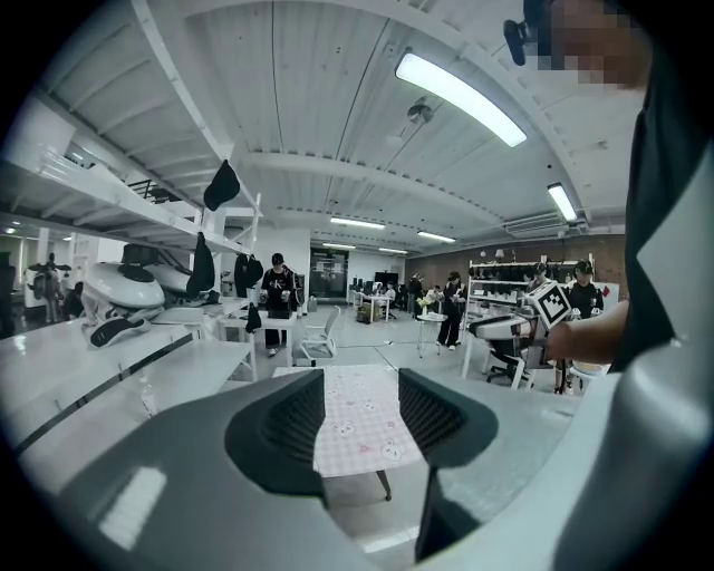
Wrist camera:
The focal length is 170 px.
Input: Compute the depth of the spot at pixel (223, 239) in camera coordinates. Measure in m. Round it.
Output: 0.8 meters.
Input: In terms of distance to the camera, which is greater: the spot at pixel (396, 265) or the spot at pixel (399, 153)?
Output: The spot at pixel (396, 265).
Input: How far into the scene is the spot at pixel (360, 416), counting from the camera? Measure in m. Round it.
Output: 0.6 meters.
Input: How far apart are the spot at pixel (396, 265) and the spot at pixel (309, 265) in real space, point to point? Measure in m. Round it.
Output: 2.7 meters.
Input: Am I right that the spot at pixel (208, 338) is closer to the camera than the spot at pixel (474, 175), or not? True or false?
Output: True.
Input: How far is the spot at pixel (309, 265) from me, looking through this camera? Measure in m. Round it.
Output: 4.8 meters.
